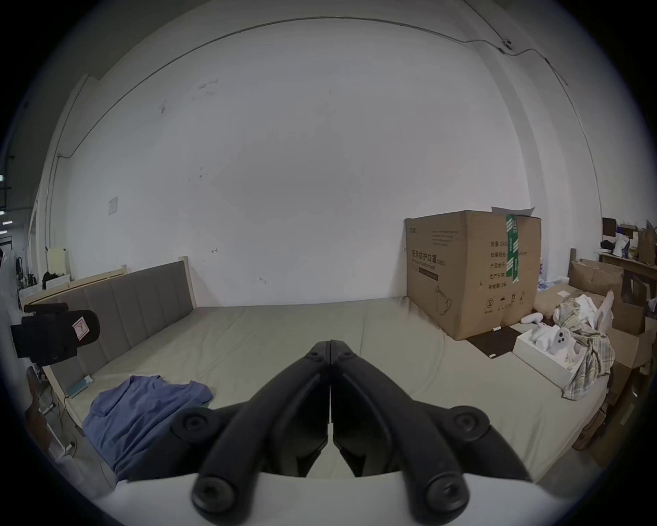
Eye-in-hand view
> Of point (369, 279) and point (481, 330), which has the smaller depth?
point (481, 330)
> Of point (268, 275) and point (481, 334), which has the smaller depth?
point (481, 334)
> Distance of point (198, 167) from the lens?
approximately 1074 mm
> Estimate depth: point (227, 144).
approximately 1056 mm
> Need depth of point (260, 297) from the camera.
approximately 1213 mm
